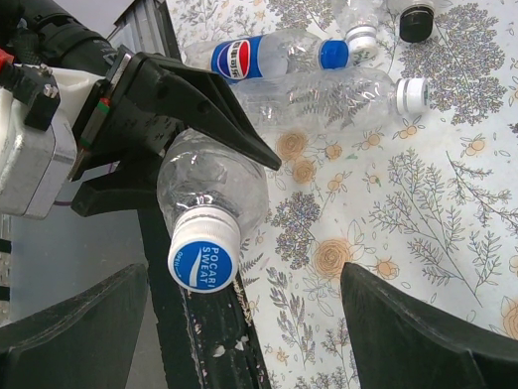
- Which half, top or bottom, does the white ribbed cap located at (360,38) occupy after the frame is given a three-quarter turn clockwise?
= top
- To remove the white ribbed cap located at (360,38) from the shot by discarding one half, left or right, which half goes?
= right
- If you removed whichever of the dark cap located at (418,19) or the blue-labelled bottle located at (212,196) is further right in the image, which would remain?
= the blue-labelled bottle
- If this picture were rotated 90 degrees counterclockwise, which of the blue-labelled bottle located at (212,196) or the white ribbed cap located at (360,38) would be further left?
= the white ribbed cap
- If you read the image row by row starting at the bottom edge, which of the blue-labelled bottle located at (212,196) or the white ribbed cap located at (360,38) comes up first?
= the blue-labelled bottle
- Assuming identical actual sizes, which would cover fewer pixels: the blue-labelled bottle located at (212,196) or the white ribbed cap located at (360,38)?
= the white ribbed cap
